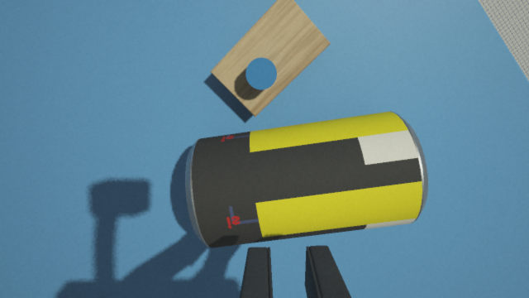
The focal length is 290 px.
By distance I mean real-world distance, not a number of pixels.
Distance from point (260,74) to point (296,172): 5.6 centimeters
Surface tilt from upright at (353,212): 76°
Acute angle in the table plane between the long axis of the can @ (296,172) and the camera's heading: 80°
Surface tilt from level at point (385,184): 11°
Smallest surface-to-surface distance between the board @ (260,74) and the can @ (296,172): 0.9 centimeters
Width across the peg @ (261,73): 1.7 centimeters
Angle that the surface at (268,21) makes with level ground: 0°
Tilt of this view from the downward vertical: 17°
